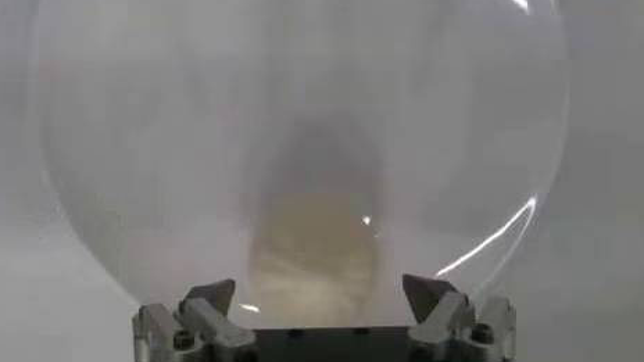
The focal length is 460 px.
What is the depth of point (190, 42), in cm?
27.3
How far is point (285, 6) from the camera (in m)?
0.278
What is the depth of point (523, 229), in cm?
30.7
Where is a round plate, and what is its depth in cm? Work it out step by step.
Pixel: (300, 81)
Opposite edges: (38, 126), (564, 126)
Span in pixels = 564 - 38 = 526 px
Physical span ~ 31.4 cm
Depth = focal length * physical span / span in pixels = 460 * 31.4 / 526 = 27.5 cm
